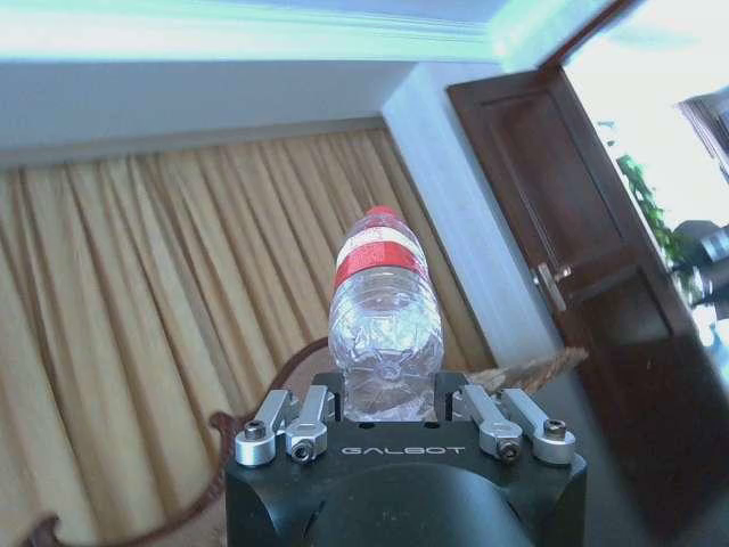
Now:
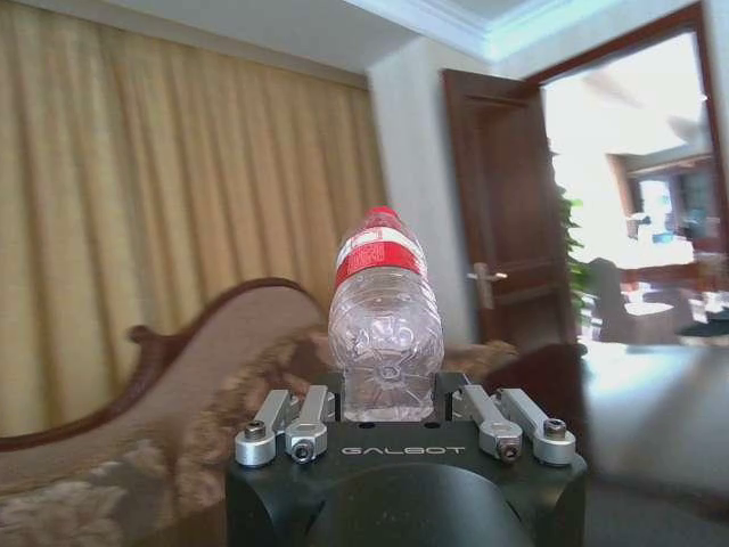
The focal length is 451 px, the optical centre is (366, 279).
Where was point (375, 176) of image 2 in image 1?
[419, 205]
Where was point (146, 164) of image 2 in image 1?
[201, 260]
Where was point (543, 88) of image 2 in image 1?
[563, 65]
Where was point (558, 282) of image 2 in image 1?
[642, 261]
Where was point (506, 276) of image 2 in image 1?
[571, 271]
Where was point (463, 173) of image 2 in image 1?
[496, 180]
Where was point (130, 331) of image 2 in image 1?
[210, 418]
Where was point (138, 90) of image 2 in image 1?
[181, 198]
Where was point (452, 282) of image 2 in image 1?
[520, 291]
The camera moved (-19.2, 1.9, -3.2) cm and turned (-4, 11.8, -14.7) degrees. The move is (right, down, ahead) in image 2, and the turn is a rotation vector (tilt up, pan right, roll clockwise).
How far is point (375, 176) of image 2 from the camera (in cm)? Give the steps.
Same point in image 1: (419, 205)
Lens distortion: small
Corrected for the turn = (419, 205) rotated by (4, -11.8, 14.7) degrees = (348, 177)
Shift in x = 348 − 375 = -27 px
Pixels from centre = 348 − 366 = -18 px
Depth = (focal length × move right − pixels from centre × move ahead) / shift = (451 × (-19.2) − (-18) × (-3.2)) / (-27) = (-8659.2 − 57.6) / (-27) = -8716.8 / (-27) = 322.8 cm
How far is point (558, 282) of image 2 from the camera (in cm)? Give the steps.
Same point in image 1: (642, 261)
Lens distortion: small
Corrected for the turn = (642, 261) rotated by (4, -11.8, 14.7) degrees = (528, 286)
Shift in x = 528 − 558 = -30 px
Pixels from centre = 528 − 366 = 162 px
Depth = (focal length × move right − pixels from centre × move ahead) / shift = (451 × (-19.2) − 162 × (-3.2)) / (-30) = (-8659.2 − (-518.4)) / (-30) = -8140.8 / (-30) = 271.4 cm
